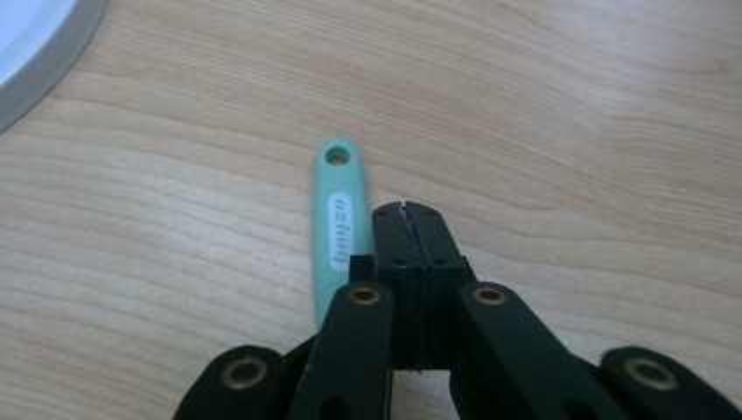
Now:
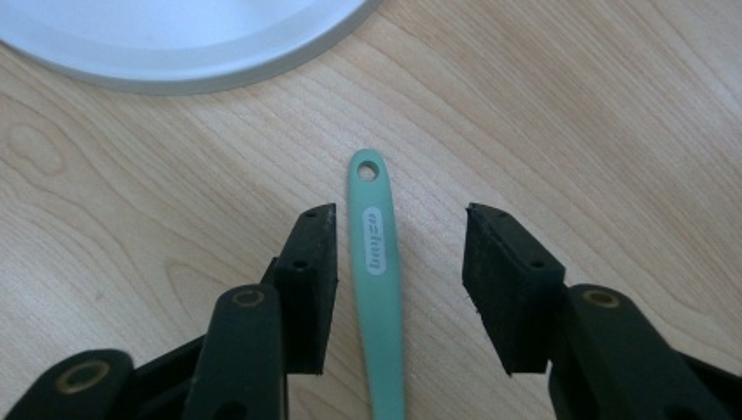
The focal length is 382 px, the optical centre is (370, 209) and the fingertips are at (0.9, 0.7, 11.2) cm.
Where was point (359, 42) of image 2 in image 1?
[58, 100]
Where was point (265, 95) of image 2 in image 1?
out of view
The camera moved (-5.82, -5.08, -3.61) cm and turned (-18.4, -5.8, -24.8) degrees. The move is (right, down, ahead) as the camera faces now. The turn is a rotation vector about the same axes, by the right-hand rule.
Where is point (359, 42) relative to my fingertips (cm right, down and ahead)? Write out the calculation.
Match in image 1: (58, 100)
Lens distortion: small
With the camera's turn undone = (58, 100) rotated by (18.4, 5.8, 24.8) degrees = (169, -174)
Shift in y = -174 - 42 = -216 px
Pixels from centre = -174 - 209 = -383 px
Depth = (focal length * move down - pixels from centre * move ahead) / shift = (382 * (-5.08) - (-383) * (-3.61)) / (-216) = (-1940.56 - 1382.63) / (-216) = -3323.19 / (-216) = 15.4 cm
Right of the camera = (x - centre x) * depth / focal length = (359 - 370) * 15.4 / 382 = -0.4 cm
Down from the camera = (y - centre y) * depth / focal length = (42 - 209) * 15.4 / 382 = -6.7 cm
From the fingertips = (right, down, depth) - fingertips = (-0.4, -6.7, 15.4) - (0.9, 0.7, 11.2) = (-1.3, -7.4, 4.2) cm
Would closing now pinch that exact spot? no
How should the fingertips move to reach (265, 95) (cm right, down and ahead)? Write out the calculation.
Match in image 1: out of view, so can't triangulate
Estimated depth: about 14.9 cm
Right of the camera = (x - centre x) * depth / focal length = (265 - 370) * 14.9 / 382 = -4.1 cm
Down from the camera = (y - centre y) * depth / focal length = (95 - 209) * 14.9 / 382 = -4.4 cm
From the fingertips = (right, down, depth) - fingertips = (-4.1, -4.4, 14.9) - (0.9, 0.7, 11.2) = (-5.0, -5.1, 3.7) cm
Would closing now pinch that exact spot? no
